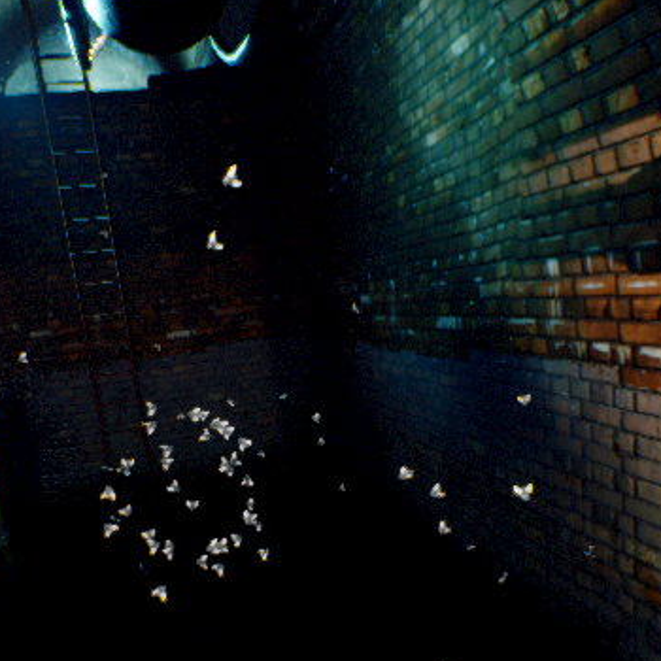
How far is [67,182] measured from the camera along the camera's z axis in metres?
6.35

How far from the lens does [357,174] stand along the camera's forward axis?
5.28m

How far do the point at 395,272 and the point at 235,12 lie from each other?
6202 mm

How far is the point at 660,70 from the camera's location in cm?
219

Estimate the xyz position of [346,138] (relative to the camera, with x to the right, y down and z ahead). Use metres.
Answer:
(0.10, -1.55, 5.45)

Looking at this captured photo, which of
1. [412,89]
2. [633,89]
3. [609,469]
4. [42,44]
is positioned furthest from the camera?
[42,44]

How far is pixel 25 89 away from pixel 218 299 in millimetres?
15767

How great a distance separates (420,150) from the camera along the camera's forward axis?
4.19 metres

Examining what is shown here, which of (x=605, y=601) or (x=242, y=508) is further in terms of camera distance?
(x=242, y=508)

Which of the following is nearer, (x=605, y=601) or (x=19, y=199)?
(x=605, y=601)

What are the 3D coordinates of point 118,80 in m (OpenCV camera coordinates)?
(-6.55, -7.41, 19.38)

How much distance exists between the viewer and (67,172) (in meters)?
6.35

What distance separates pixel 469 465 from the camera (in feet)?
12.8

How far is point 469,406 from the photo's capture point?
384 centimetres

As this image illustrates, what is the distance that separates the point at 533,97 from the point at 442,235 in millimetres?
1312

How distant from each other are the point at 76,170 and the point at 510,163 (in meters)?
4.80

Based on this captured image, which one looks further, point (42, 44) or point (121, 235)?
point (42, 44)

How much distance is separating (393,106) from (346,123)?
97 centimetres

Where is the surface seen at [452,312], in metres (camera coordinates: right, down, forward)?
(0.75, -0.08, 3.95)

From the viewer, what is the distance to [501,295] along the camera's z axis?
133 inches

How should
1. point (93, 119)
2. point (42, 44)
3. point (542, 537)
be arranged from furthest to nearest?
point (42, 44) > point (93, 119) > point (542, 537)

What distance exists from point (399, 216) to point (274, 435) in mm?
3407

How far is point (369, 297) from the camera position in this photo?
5302 mm
